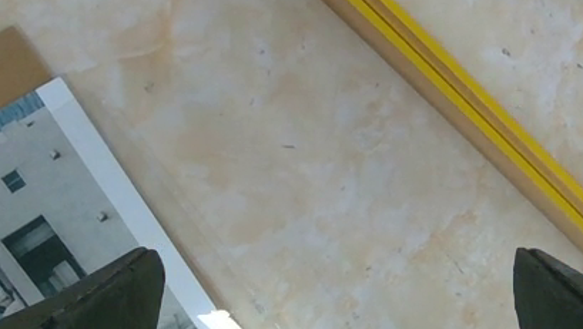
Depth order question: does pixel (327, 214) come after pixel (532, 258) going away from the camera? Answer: yes
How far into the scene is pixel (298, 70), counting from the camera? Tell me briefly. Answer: Looks like 14.2 in.
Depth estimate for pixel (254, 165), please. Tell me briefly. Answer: Roughly 13.8 in.
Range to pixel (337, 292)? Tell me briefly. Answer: About 13.9 in from the camera.
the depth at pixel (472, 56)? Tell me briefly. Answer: Close to 15.2 in.
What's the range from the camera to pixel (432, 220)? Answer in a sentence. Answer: The depth is 14.6 in.
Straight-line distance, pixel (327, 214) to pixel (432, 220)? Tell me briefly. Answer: 2.6 in
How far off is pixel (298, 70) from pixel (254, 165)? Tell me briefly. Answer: Somewhere around 2.4 in.
